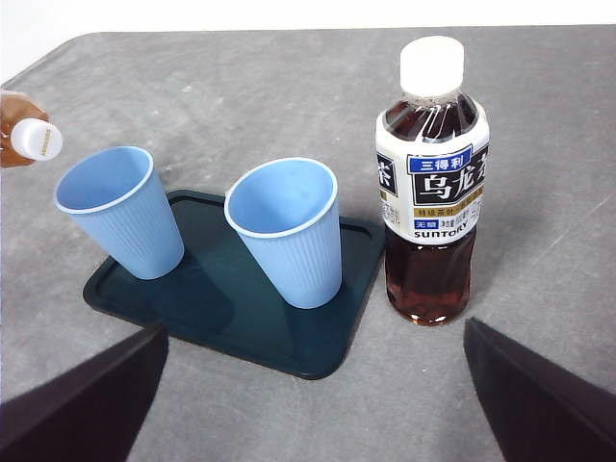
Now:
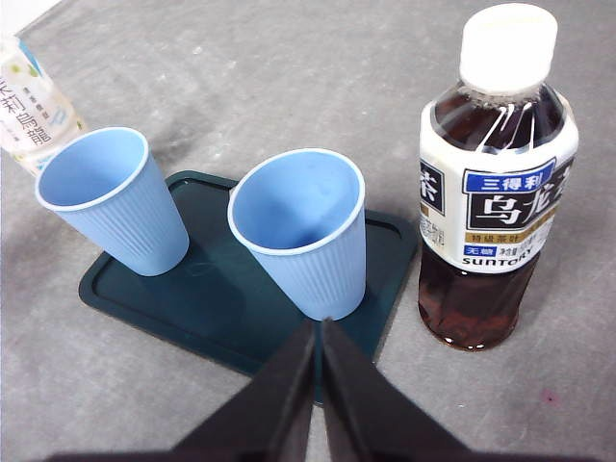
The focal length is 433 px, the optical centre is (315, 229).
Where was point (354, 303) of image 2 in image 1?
[332, 292]
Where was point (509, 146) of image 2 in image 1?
[438, 136]
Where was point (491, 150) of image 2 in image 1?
[425, 140]
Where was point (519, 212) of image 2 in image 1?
[450, 188]
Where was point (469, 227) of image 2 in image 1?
[415, 203]
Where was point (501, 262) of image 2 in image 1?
[444, 233]
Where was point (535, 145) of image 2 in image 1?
[456, 135]
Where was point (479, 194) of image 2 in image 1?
[420, 174]
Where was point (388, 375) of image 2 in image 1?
[362, 349]
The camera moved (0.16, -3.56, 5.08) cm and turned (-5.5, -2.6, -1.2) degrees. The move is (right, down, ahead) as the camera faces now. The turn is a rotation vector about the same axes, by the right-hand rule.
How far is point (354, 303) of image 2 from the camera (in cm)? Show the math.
Match in image 1: (332, 292)
Lens distortion: small
Without the rotation = (332, 292) rotated by (5.5, 2.6, 1.2) degrees = (351, 251)
Disparity in y = 251 − 303 = -52 px
Pixels from centre = 251 − 229 = 22 px
Depth = (focal length × move down − pixels from centre × move ahead) ÷ disparity = (433 × (-3.56) − 22 × 5.08) ÷ (-52) = (-1541.48 − 111.76) ÷ (-52) = -1653.24 ÷ (-52) = 31.8 cm
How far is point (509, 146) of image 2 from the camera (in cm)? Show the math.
Match in image 1: (438, 136)
Lens distortion: small
Without the rotation = (438, 136) rotated by (5.5, 2.6, 1.2) degrees = (465, 93)
Disparity in y = 93 − 146 = -53 px
Pixels from centre = 93 − 229 = -136 px
Depth = (focal length × move down − pixels from centre × move ahead) ÷ disparity = (433 × (-3.56) − (-136) × 5.08) ÷ (-53) = (-1541.48 − (-690.88)) ÷ (-53) = -850.6 ÷ (-53) = 16.0 cm
